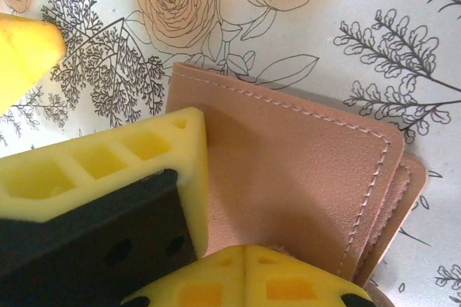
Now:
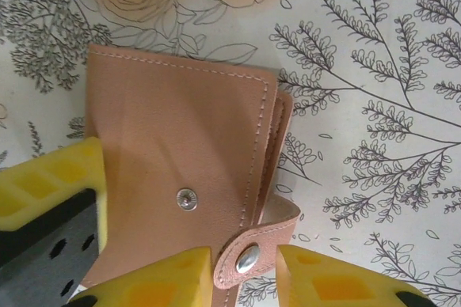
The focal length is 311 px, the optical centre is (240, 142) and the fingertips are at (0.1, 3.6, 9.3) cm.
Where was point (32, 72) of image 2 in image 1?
[106, 110]
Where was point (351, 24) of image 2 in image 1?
out of view
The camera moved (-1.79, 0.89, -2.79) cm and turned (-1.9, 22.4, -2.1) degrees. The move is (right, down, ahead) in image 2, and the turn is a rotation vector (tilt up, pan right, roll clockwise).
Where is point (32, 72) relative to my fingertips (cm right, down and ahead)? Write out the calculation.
In image 1: (106, 110)
Lens distortion: small
Corrected for the turn = (106, 110) rotated by (1.9, -22.4, 2.1) degrees = (-78, 78)
Shift in x = -78 − 32 = -110 px
Pixels from centre = -78 − 240 = -318 px
Depth = (focal length × move right − pixels from centre × move ahead) ÷ shift = (311 × (-1.79) − (-318) × (-2.79)) ÷ (-110) = (-556.69 − 887.22) ÷ (-110) = -1443.91 ÷ (-110) = 13.1 cm
Right of the camera = (x − centre x) × depth ÷ focal length = (32 − 240) × 13.1 ÷ 311 = -8.8 cm
Down from the camera = (y − centre y) × depth ÷ focal length = (72 − 142) × 13.1 ÷ 311 = -2.9 cm
Offset = (right, down, depth) − fingertips = (-8.8, -2.9, 13.1) − (0.1, 3.6, 9.3) = (-8.9, -6.5, 3.8) cm
Between the fingers? no
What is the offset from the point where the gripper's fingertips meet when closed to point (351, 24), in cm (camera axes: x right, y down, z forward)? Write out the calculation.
In image 1: out of view, so can't triangulate
Depth by eye ≈ 10.9 cm
Right of the camera = (x − centre x) × depth ÷ focal length = (351 − 240) × 10.9 ÷ 311 = 3.9 cm
Down from the camera = (y − centre y) × depth ÷ focal length = (24 − 142) × 10.9 ÷ 311 = -4.1 cm
Offset = (right, down, depth) − fingertips = (3.9, -4.1, 10.9) − (0.1, 3.6, 9.3) = (3.8, -7.7, 1.6) cm
Between the fingers? no
